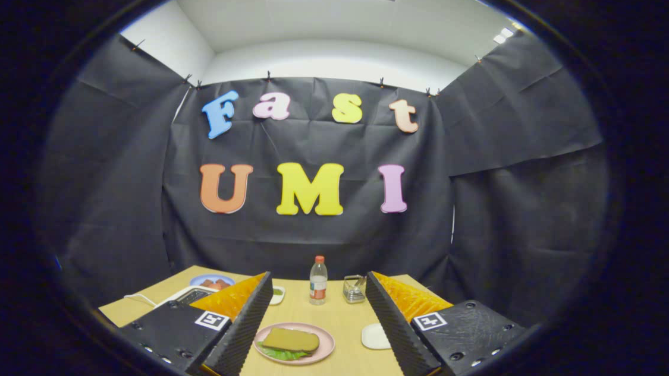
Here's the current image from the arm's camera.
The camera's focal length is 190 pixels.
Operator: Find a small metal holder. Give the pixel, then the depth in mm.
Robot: [354, 289], 617 mm
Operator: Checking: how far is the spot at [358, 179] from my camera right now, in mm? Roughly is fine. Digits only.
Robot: 1069
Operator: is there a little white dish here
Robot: Yes.
